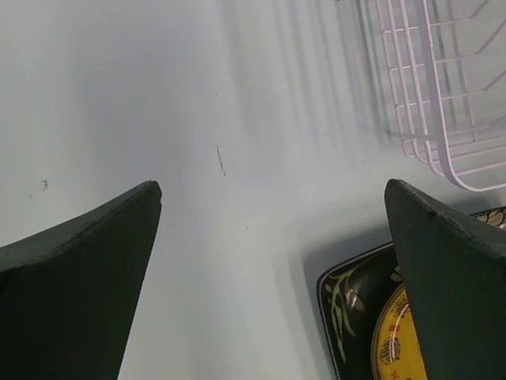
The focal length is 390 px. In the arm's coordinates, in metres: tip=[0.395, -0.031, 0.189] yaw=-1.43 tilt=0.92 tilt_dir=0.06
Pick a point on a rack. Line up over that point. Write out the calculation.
Rack: at (486, 70)
Going straight down, the gripper lands at: (251, 171)
Offset right in the image ~ 0.214 m
Offset up in the image ~ 0.090 m
Image right, in the arm's axes = (cos(yaw), sin(yaw)) = (cos(-1.43), sin(-1.43)) = (0.140, -0.990)
Image up, in the arm's axes = (-sin(yaw), cos(yaw)) = (0.990, 0.140)
Move = offset right * image right + offset up * image up = 0.214 * (0.140, -0.990) + 0.090 * (0.990, 0.140) = (0.119, -0.199) m
Goal = tip + move = (0.395, -0.031) + (0.119, -0.199) = (0.514, -0.230) m
Length of the move = sqrt(0.119**2 + (-0.199)**2) = 0.232 m
Lined up already (within 0.02 m)? 0.232 >= 0.02, so no
